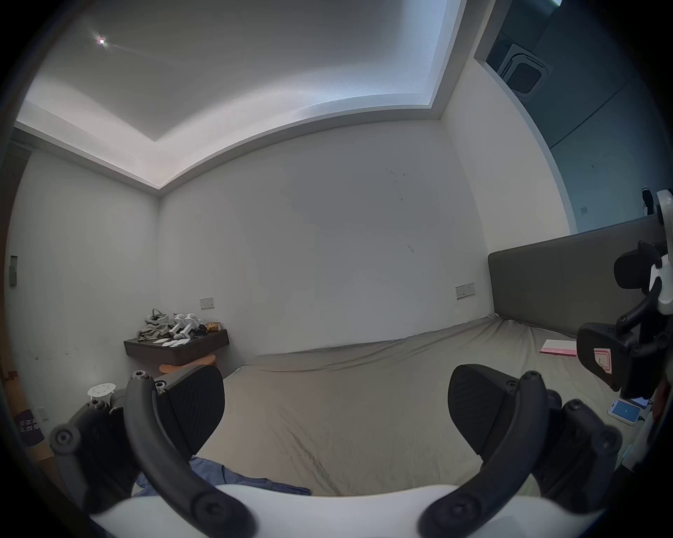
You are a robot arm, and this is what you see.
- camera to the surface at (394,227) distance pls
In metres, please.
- around 1.436 m
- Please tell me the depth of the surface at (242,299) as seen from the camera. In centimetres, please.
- around 154.5 cm
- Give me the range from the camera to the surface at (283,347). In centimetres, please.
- around 148.7 cm
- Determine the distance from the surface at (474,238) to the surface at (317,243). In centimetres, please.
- around 127.0 cm
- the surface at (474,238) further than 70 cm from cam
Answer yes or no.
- yes
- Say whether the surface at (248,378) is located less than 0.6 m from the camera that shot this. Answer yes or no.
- no
